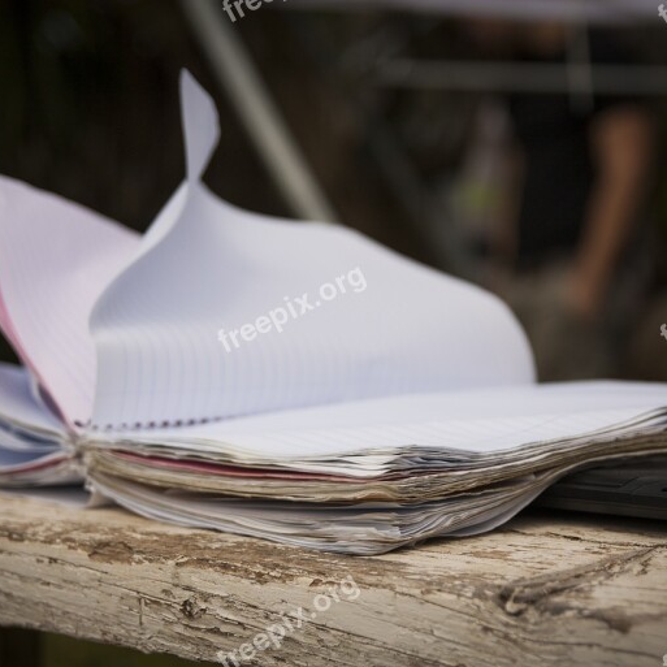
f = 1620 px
real distance the lined paper page located at (464, 418) to the white page located at (263, 280) = 10.1 centimetres
camera depth of the lined paper page located at (464, 418) = 48.3 centimetres
distance from camera to the white page located at (263, 280) = 54.9 centimetres
